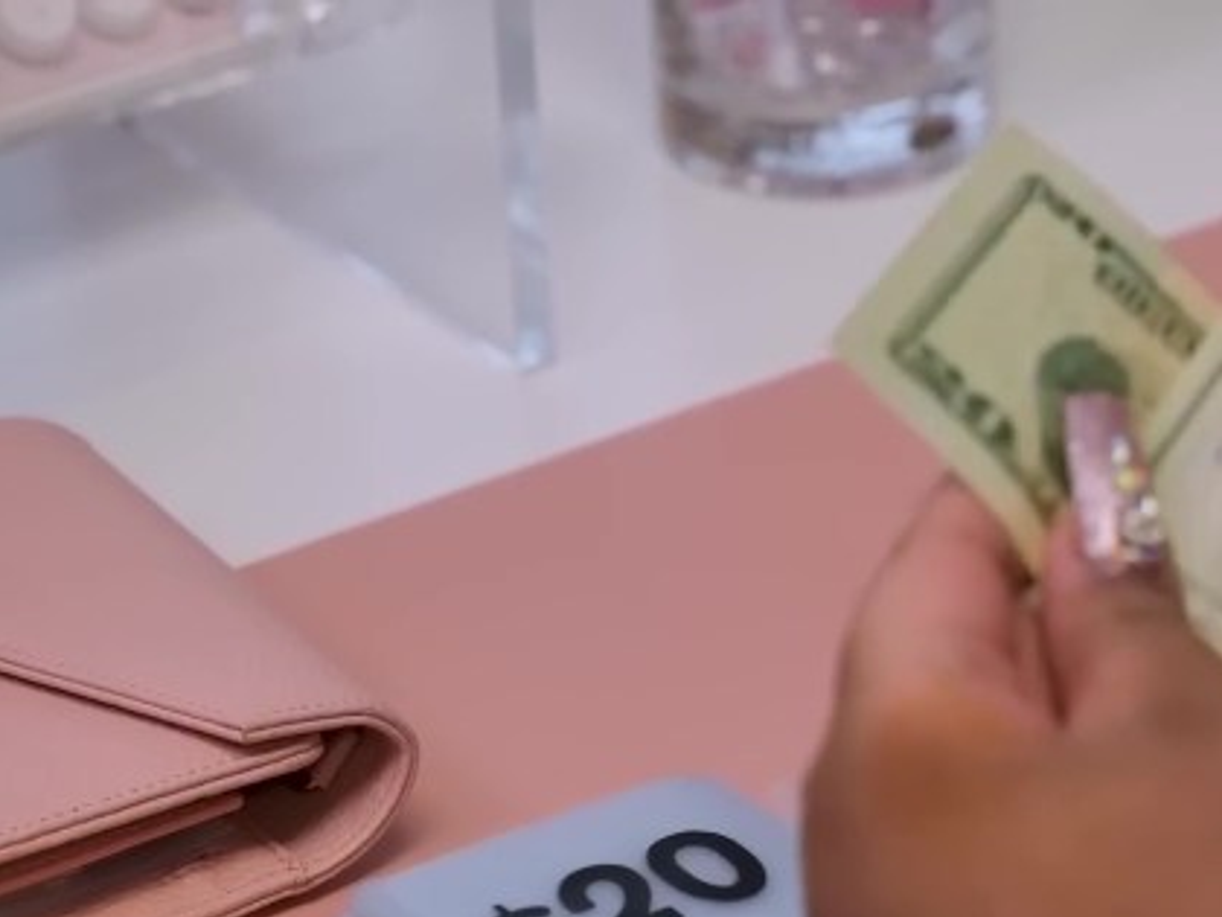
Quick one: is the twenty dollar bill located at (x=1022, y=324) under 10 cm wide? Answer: Yes
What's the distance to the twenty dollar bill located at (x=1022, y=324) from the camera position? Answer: 95.6 cm
